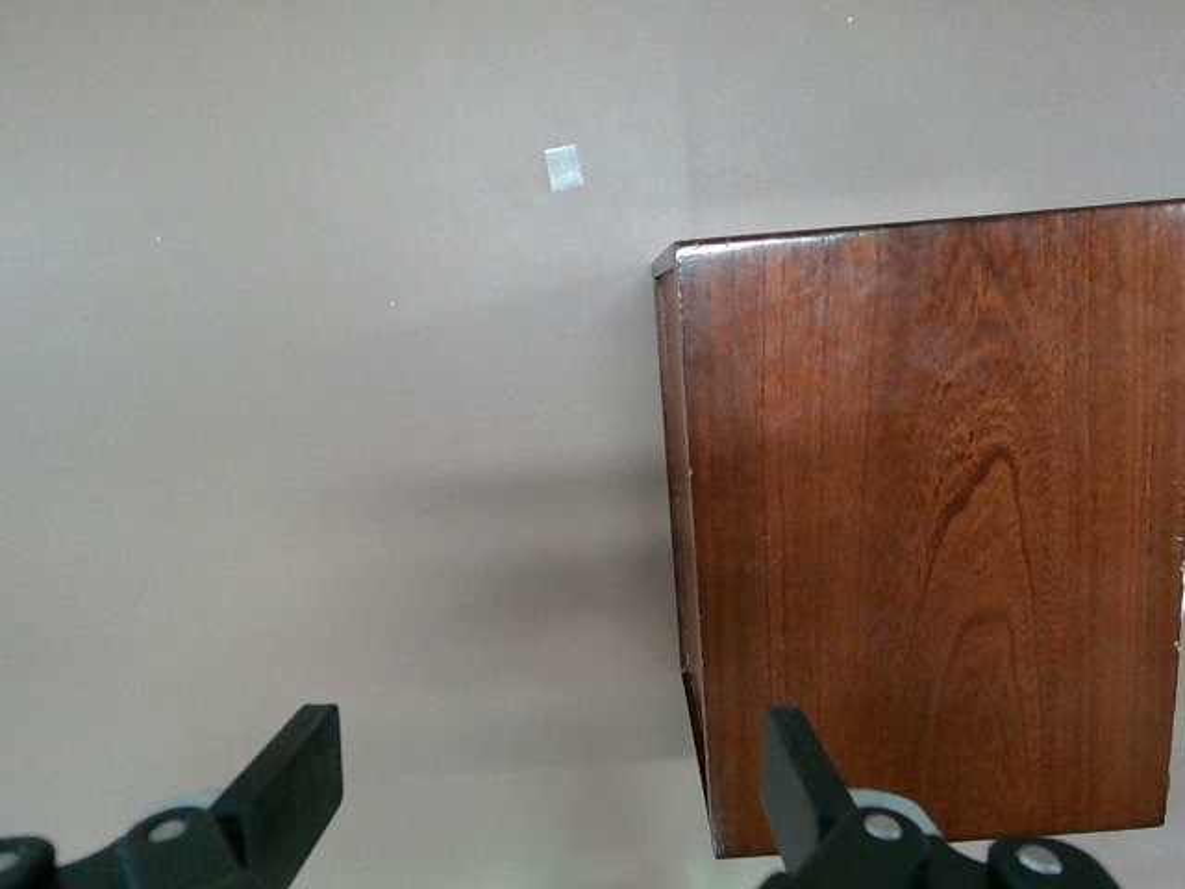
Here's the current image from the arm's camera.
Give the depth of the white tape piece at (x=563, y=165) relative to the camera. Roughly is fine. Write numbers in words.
twenty-one inches
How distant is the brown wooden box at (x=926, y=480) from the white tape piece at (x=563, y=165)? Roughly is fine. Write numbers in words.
thirteen inches
